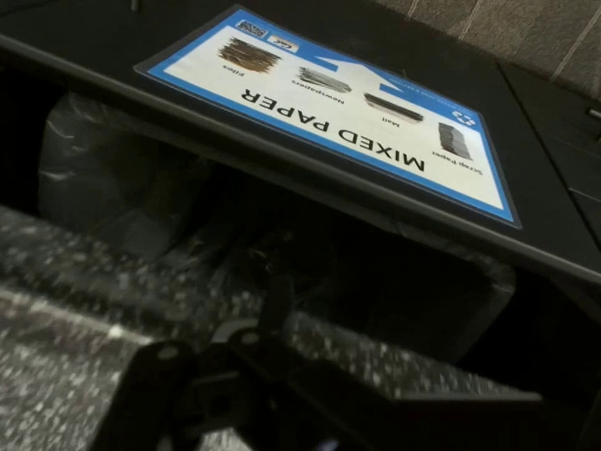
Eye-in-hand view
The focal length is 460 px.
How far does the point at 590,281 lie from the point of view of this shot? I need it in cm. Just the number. 31.5
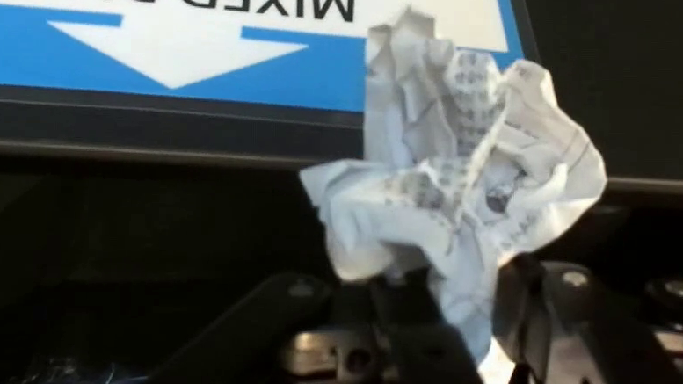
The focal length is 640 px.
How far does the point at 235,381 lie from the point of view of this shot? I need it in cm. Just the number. 9.7
